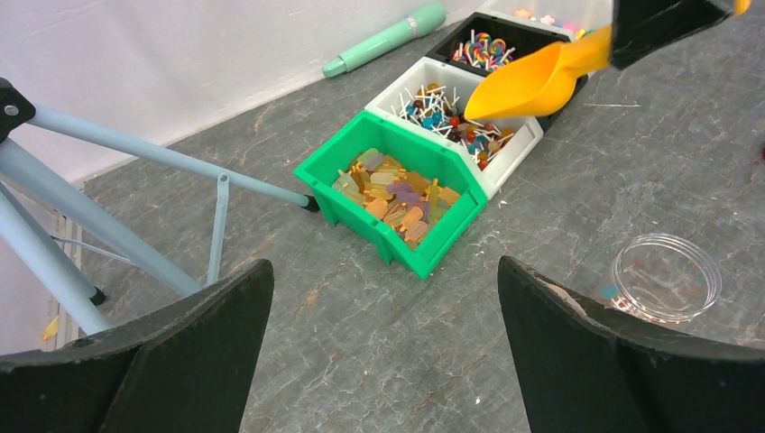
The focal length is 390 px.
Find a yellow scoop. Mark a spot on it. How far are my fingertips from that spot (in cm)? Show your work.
Where the fingertips would meet: at (383, 266), depth ~ 14.9 cm
Yellow scoop: at (548, 71), depth ~ 33.1 cm
Forward = object depth - fingertip depth = 33.1 - 14.9 = 18.2 cm
Right of the fingertips ~ 13.9 cm
Down from the fingertips ~ -14.4 cm
Distance = sqrt(forward**2 + right**2 + down**2) = sqrt(18.2**2 + 13.9**2 + (-14.4)**2) = 27.1 cm
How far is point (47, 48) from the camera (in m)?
0.50
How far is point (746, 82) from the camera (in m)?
0.50
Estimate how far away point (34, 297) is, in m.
0.52
